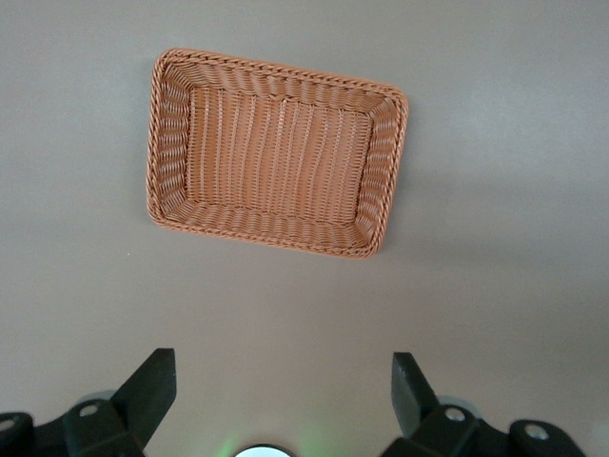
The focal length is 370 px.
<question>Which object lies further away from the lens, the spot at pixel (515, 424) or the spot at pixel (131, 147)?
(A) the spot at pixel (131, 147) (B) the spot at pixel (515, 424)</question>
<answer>(A)</answer>
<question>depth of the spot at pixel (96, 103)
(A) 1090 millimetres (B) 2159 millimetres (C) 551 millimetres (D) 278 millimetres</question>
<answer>(C)</answer>
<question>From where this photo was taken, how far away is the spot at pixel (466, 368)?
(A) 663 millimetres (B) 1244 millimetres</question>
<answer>(A)</answer>
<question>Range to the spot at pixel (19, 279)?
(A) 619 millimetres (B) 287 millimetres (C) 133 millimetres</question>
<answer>(A)</answer>
